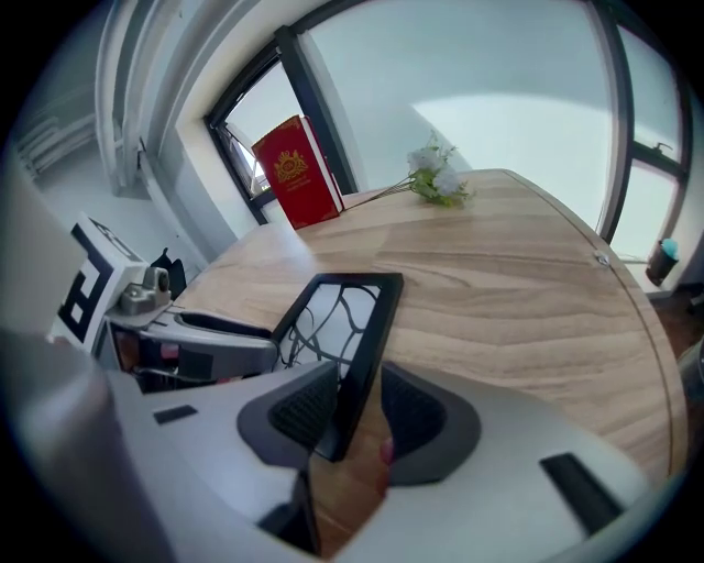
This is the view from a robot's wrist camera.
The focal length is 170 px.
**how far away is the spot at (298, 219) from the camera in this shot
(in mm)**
458

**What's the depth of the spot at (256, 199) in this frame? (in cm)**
119.0

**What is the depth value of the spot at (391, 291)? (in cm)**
14.4

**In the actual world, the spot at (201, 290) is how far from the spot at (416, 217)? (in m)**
0.679

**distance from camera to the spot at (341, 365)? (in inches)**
4.8

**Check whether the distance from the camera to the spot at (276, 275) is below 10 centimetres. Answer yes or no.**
No

